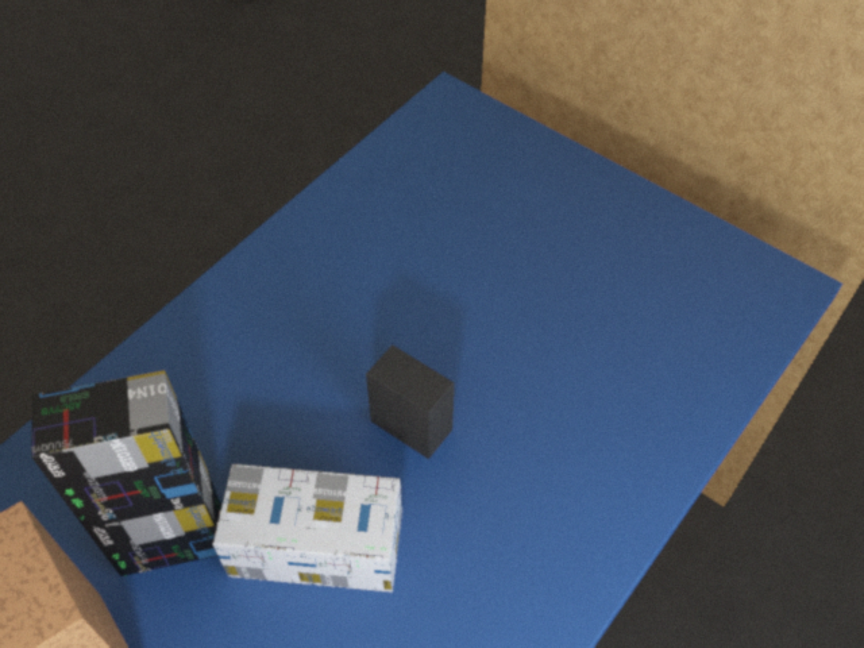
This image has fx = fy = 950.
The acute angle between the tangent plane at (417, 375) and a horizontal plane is 0°.
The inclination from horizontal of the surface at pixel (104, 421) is 0°.
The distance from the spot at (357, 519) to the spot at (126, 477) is 18 cm.
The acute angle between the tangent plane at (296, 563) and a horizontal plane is 90°.
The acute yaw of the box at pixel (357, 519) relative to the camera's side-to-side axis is 5°.
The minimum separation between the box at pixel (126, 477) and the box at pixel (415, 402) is 15 cm.
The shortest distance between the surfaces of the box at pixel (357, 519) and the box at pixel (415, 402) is 6 cm.
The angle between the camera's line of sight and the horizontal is 55°.
